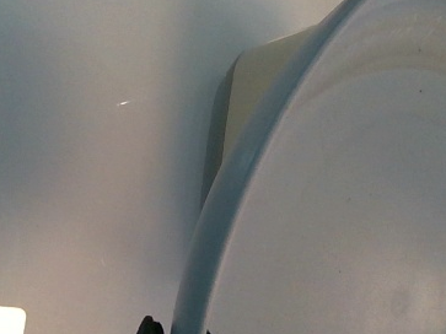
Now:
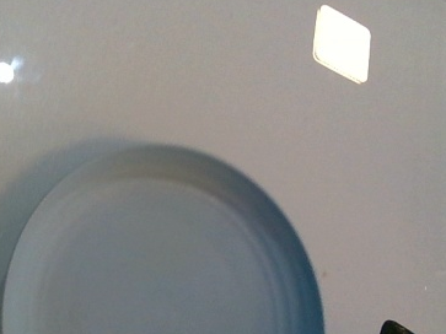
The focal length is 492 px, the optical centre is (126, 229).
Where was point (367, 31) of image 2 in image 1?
out of view
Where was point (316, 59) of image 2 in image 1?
out of view
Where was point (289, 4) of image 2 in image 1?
out of view
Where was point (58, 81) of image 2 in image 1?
out of view
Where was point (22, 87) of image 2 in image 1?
out of view
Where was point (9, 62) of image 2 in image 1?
out of view
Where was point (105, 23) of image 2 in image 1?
out of view
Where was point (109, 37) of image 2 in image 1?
out of view
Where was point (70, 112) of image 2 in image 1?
out of view
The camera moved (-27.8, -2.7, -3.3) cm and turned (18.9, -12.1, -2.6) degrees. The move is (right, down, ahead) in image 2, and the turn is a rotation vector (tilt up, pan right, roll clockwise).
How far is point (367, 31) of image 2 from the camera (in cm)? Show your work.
Match in image 1: out of view, so can't triangulate
Depth by eye ≈ 46.6 cm
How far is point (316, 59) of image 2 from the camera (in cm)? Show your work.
Match in image 1: out of view, so can't triangulate
Depth by eye ≈ 42.2 cm
